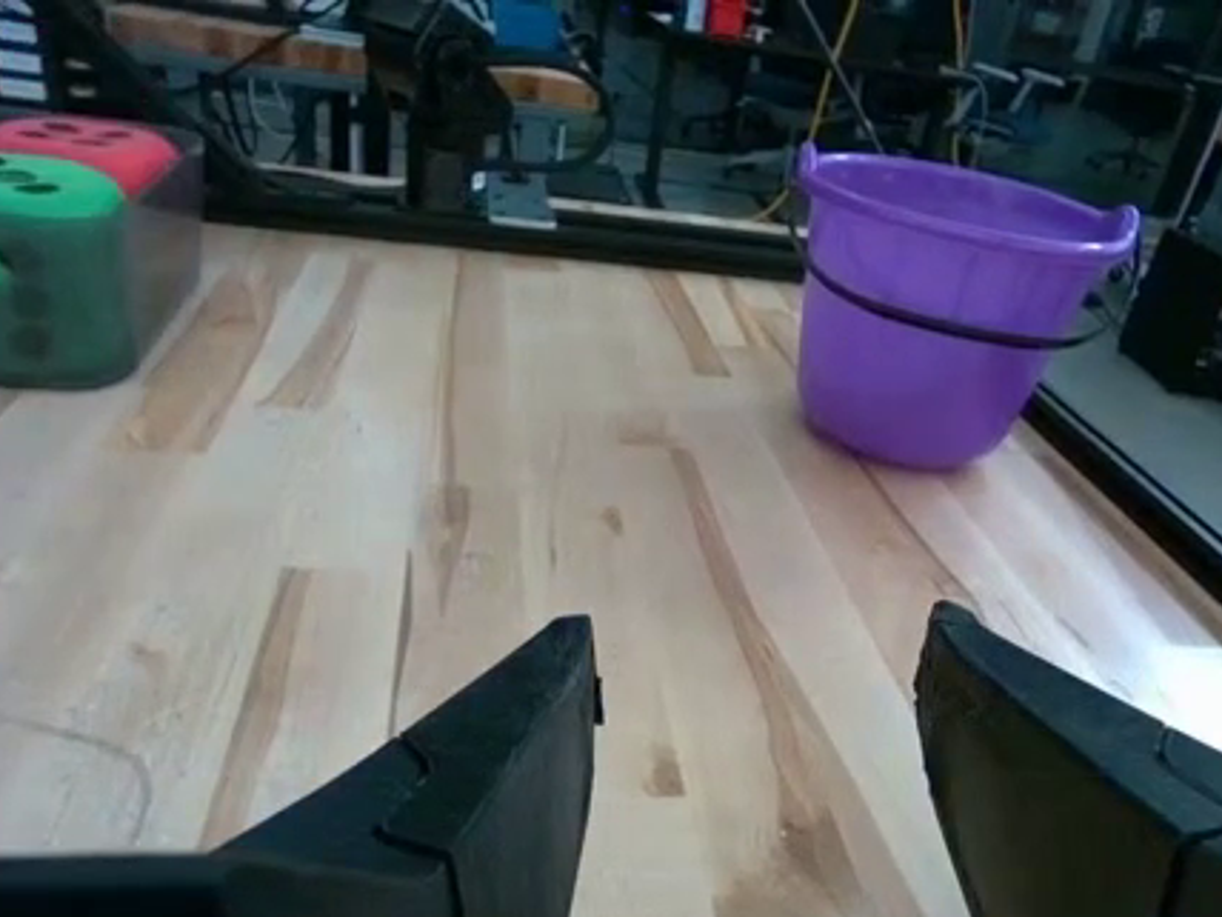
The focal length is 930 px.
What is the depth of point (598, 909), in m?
0.24
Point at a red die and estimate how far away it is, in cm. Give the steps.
Location: (101, 144)
Endpoints: (2, 123), (164, 170)
Span in pixels = √((164 - 2)² + (170 - 123)²) = 169 px
Real span ≈ 8.4 cm
Distance = focal length · real span / span in pixels = 930 · 8.4 / 169 = 46.2 cm
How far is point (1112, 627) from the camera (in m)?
0.40
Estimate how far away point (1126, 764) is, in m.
0.07
